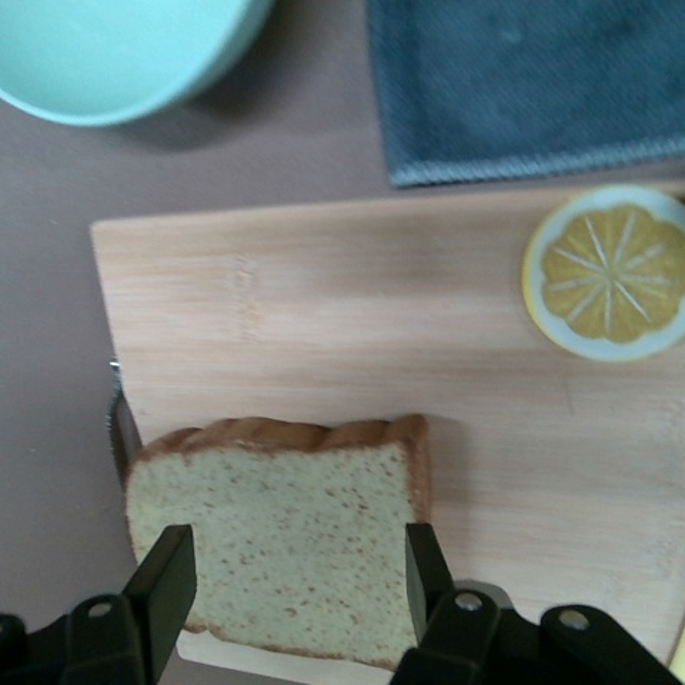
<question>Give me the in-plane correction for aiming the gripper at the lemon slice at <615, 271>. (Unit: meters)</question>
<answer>Right by 0.103 meters, then up by 0.081 meters.</answer>
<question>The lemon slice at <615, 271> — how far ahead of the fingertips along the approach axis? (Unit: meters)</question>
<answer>0.025 meters.</answer>
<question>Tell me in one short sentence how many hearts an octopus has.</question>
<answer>An octopus has three hearts.</answer>
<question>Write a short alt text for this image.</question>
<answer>Gripper at a bread slice on a cutting board</answer>
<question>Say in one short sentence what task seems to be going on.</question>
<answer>A gripper seems to be picking up or placing a slice of bread on a wooden board.</answer>
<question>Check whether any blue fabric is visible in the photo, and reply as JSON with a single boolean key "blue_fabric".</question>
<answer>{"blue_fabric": true}</answer>
